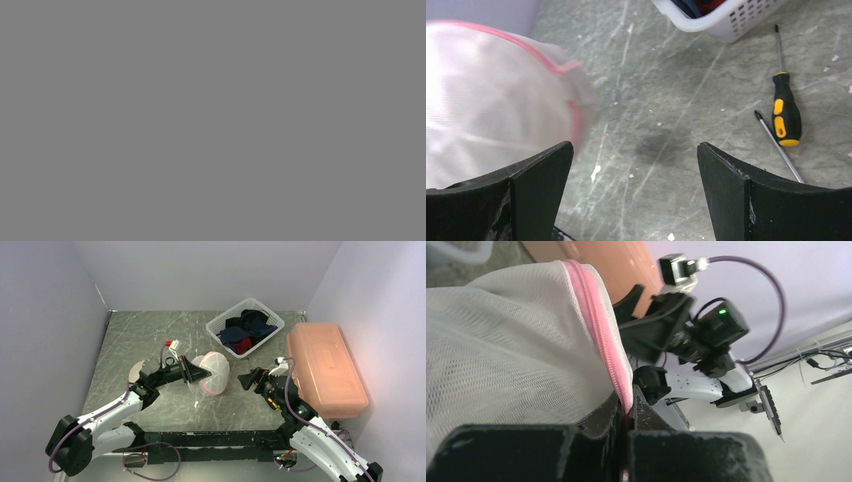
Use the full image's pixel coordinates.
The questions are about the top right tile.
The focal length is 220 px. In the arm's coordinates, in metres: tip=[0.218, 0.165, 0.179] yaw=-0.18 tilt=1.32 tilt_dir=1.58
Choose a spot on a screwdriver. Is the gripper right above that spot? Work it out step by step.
Screwdriver: at (787, 113)
Spot straight below the gripper: (717, 174)
Offset right in the picture ≈ 0.089 m
Offset up in the picture ≈ 0.053 m
Picture right, in the arm's axes = (cos(yaw), sin(yaw)) = (cos(-0.18), sin(-0.18)) = (0.984, -0.179)
Picture up, in the arm's axes = (-sin(yaw), cos(yaw)) = (0.179, 0.984)
Move = offset right · picture right + offset up · picture up = 0.089 · (0.984, -0.179) + 0.053 · (0.179, 0.984) = (0.097, 0.036) m
Goal = tip + move = (0.218, 0.165) + (0.097, 0.036) = (0.315, 0.201) m
Length of the move = √(0.097² + 0.036²) = 0.103 m
Lined up (within 0.02 m)? 0.103 ≥ 0.02, so no
